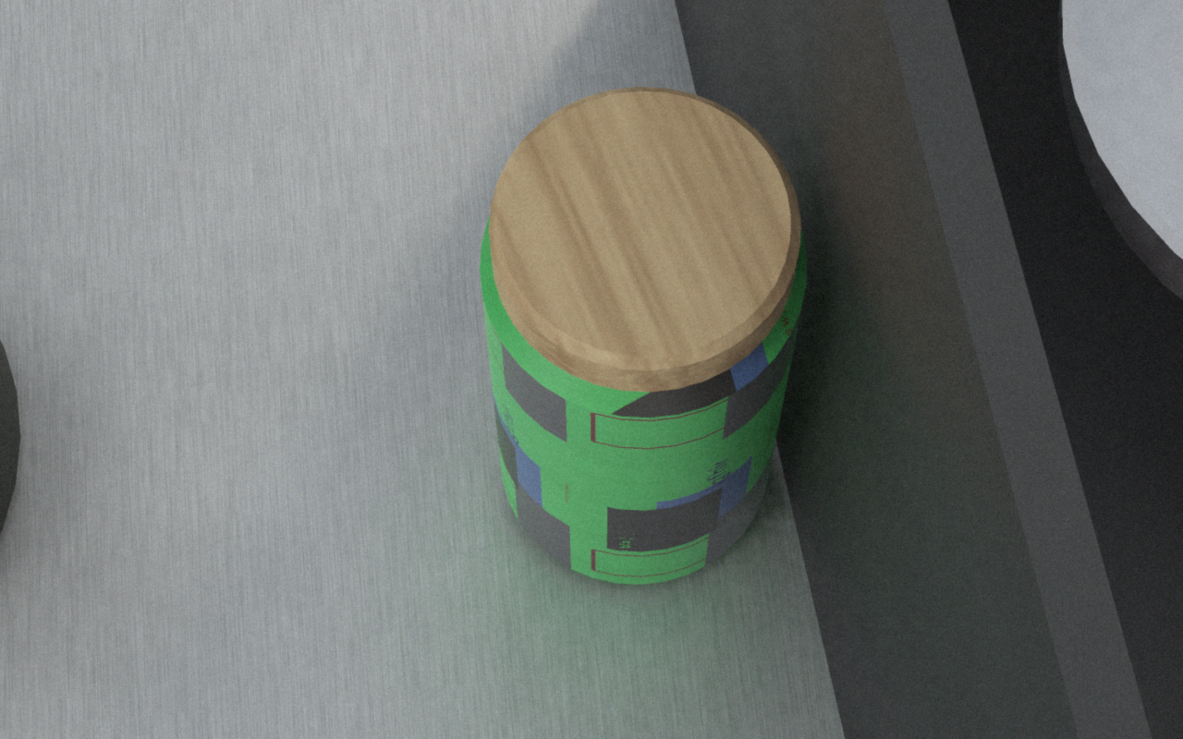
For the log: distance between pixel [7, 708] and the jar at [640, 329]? Approximately 7.9 inches
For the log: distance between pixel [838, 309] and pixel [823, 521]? Approximately 3.2 inches
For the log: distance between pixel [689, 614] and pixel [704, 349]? Approximately 5.4 inches
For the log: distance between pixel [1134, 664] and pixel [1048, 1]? Approximately 6.8 inches
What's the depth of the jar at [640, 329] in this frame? Approximately 17.9 inches
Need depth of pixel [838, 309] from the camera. Approximately 18.6 inches
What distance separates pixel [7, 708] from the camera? Approximately 22.3 inches
